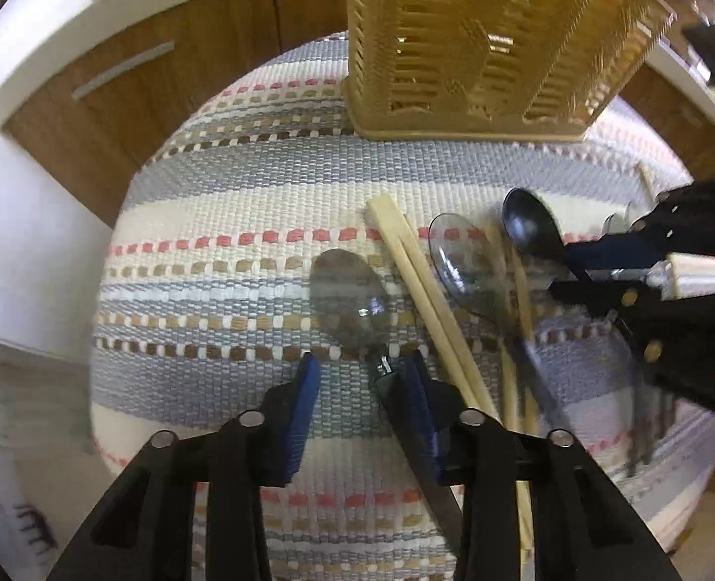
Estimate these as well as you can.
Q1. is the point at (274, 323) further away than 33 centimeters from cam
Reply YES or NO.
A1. NO

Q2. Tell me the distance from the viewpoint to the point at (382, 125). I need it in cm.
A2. Approx. 15.3 centimeters

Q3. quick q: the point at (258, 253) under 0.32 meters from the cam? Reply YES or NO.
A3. YES

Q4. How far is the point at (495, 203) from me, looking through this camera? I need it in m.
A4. Approx. 0.151 meters

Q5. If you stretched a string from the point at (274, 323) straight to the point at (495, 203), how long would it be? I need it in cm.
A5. Approx. 13.1 centimeters

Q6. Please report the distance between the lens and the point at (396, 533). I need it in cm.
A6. Approx. 10.8 centimeters

